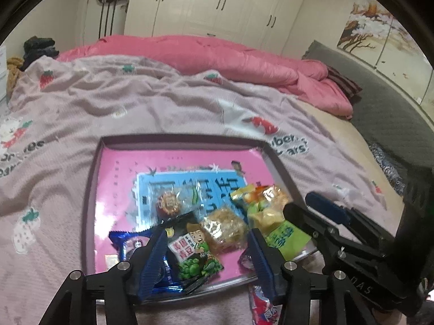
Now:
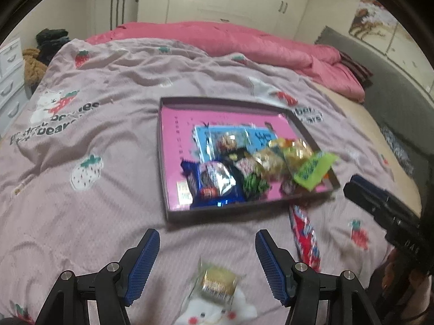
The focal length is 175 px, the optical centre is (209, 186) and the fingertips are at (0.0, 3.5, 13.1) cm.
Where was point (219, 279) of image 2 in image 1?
out of view
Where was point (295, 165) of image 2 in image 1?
[262, 230]
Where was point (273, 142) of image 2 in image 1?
[238, 193]
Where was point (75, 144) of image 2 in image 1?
[15, 195]
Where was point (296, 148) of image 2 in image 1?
[265, 206]
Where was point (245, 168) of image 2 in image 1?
[183, 251]
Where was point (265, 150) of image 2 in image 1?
[223, 209]
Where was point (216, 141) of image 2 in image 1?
[153, 203]
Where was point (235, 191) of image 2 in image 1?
[169, 279]
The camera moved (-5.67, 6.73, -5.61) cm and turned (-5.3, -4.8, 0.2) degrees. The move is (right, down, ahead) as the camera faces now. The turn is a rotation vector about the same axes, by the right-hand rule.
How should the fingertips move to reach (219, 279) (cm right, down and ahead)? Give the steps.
Match in image 1: out of view, so can't triangulate
Depth by eye: about 15.8 cm
Right of the camera: about 1.0 cm
Down from the camera: about 9.3 cm
From the fingertips = (right, down, depth) - fingertips = (1.0, 9.3, 15.8) - (0.0, 3.5, 13.1) = (1.0, 5.8, 2.7) cm
If I closed now, would that point be between the fingertips? no
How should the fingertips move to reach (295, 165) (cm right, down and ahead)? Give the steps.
Match in image 1: (262, 230)
Lens distortion: too large to triangulate
Depth by eye: about 24.3 cm
Right of the camera: about 13.2 cm
Down from the camera: about -3.3 cm
From the fingertips = (right, down, depth) - fingertips = (13.2, -3.3, 24.3) - (0.0, 3.5, 13.1) = (13.2, -6.8, 11.2) cm
If I closed now, would that point be between the fingertips? no
